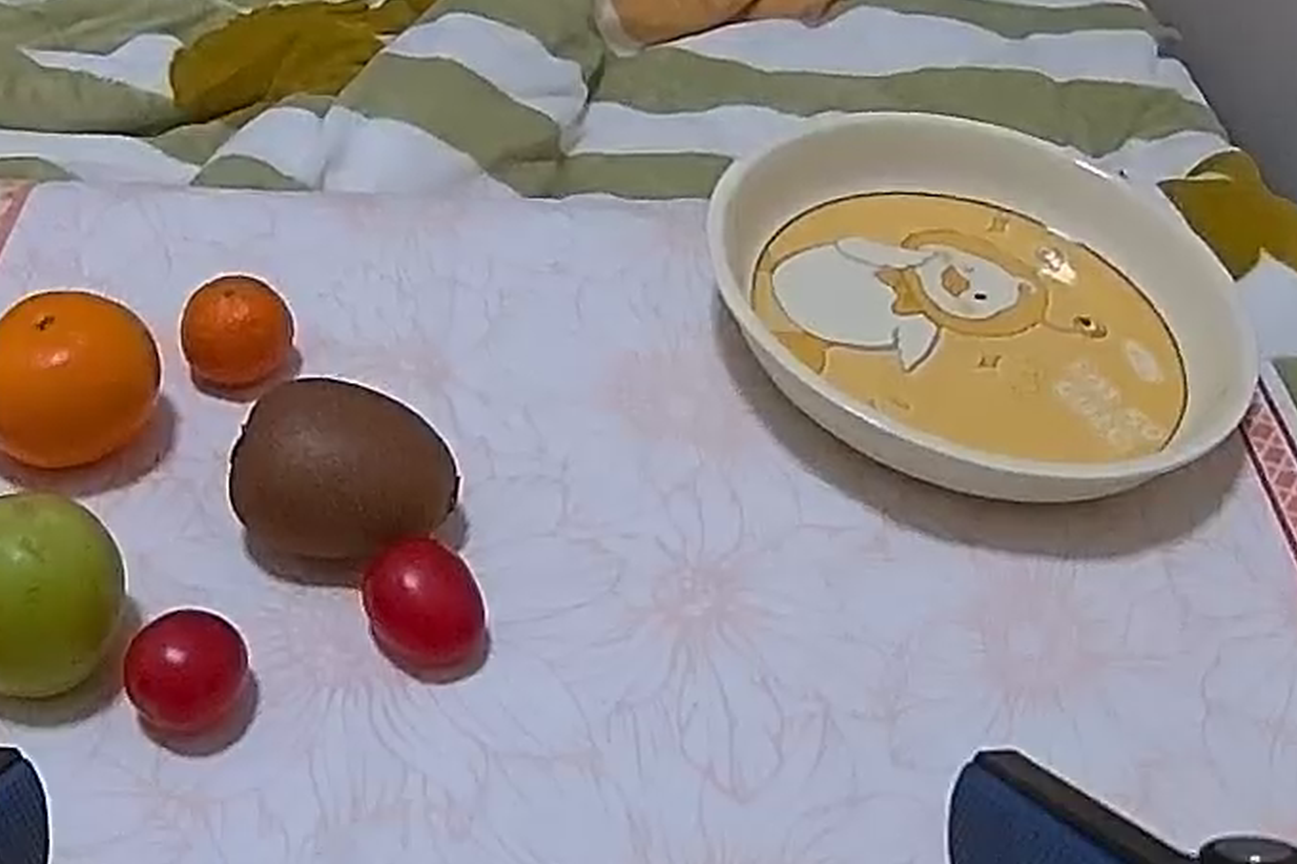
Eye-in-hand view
In this picture, how far from the camera is the kiwi at <334, 470> in centimeters? 38.5 centimeters
Do you know how wide the kiwi at <334, 470> is in centimeters? 6.2 centimeters
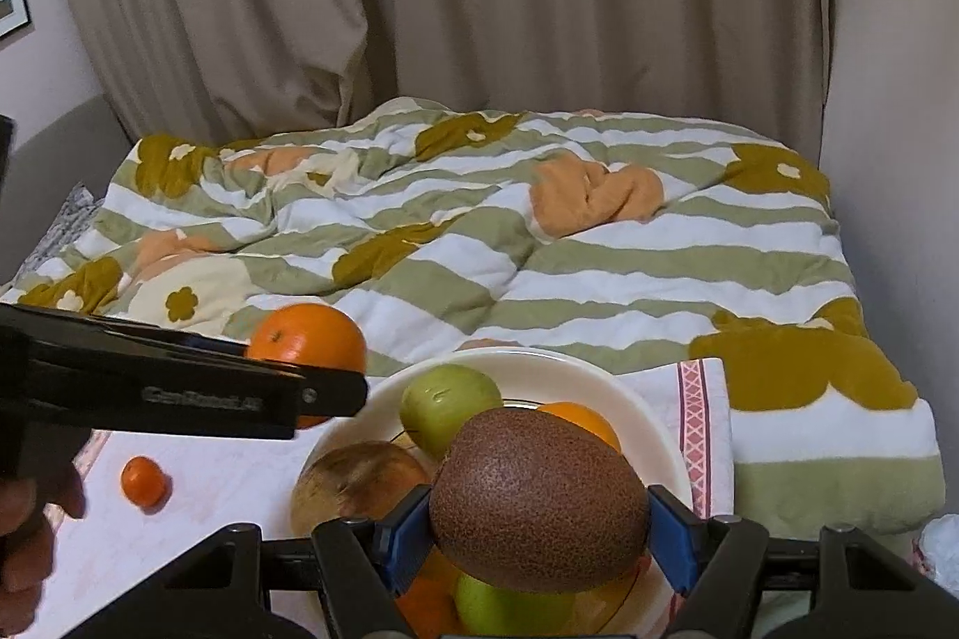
In this picture, how far from the camera is the large round orange at <310, 333> in centimeters? 20.3 centimeters
Do you know how wide the brown kiwi at <535, 507> is in centimeters? 5.5 centimeters
